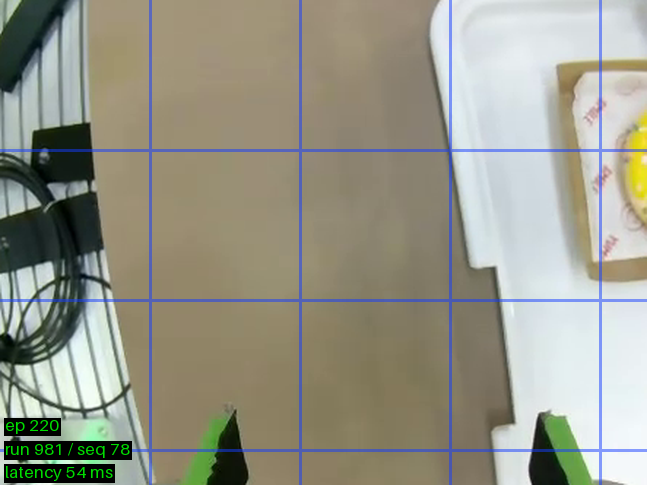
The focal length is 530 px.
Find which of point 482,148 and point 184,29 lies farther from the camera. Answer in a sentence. Point 184,29 is the farther one.
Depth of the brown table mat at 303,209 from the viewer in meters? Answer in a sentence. Its depth is about 0.34 metres.
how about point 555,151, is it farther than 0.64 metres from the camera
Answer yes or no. no
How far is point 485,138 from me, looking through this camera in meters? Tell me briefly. Approximately 0.32 metres.
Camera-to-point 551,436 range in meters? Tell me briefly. Close to 0.11 metres.
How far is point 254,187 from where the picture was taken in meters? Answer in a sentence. I'd say 0.34 metres.
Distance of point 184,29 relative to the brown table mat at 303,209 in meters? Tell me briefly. roughly 0.16 metres
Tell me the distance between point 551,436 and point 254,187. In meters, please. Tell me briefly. Roughly 0.26 metres in a straight line.
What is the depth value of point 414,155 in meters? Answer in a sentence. It's about 0.33 metres away.
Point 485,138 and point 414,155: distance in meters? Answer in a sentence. That's roughly 0.05 metres.
